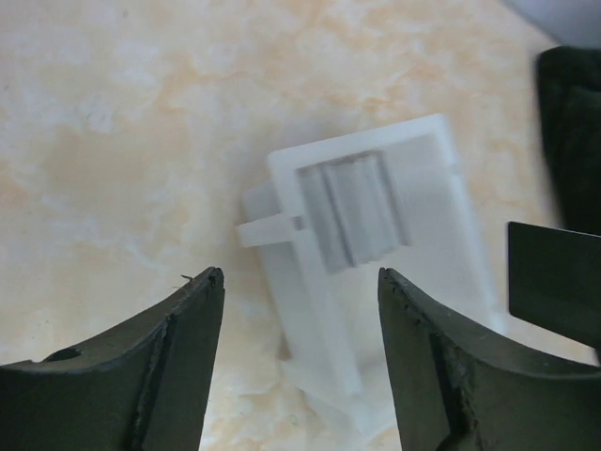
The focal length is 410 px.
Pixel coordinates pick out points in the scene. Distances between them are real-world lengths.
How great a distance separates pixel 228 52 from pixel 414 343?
0.231m

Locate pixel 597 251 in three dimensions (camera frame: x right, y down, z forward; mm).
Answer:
(125, 11, 169)

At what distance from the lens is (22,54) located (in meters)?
0.211

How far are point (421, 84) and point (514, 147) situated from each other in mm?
127

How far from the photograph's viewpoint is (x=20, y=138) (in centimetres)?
20.7

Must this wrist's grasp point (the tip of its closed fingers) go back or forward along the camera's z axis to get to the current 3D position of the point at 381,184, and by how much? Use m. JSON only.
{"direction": "forward", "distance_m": 0.063}

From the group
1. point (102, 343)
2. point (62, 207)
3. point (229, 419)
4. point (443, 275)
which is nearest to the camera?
point (102, 343)

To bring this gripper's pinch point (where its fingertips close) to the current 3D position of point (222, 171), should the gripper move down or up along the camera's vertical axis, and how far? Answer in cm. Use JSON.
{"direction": "up", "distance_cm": 5.3}

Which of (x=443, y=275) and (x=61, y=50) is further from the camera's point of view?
(x=443, y=275)

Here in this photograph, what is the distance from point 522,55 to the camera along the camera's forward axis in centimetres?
42.3

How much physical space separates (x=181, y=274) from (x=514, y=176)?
0.328 metres

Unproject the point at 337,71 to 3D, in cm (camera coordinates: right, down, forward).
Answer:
(2.8, -11.6, 30.7)

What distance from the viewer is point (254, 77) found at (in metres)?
0.273

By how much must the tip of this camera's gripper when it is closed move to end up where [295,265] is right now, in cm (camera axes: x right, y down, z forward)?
(-0.2, 0.1, 6.3)

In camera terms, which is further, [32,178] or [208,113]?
[208,113]

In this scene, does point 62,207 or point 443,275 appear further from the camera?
point 443,275

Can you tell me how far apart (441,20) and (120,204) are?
322 millimetres

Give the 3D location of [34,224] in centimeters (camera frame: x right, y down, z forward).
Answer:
(-13.7, -0.1, 20.6)

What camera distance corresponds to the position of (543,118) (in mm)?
420

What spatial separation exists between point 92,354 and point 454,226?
0.219 meters

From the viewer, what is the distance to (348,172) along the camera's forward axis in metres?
0.204

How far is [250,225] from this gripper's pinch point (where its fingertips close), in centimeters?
9.6

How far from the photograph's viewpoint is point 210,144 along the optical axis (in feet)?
0.835

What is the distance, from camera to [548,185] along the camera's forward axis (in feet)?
1.379

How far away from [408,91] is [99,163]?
9.65 inches

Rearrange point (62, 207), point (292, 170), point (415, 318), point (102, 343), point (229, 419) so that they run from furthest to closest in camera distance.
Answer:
1. point (229, 419)
2. point (62, 207)
3. point (292, 170)
4. point (415, 318)
5. point (102, 343)

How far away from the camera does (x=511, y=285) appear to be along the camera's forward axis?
20.8 cm
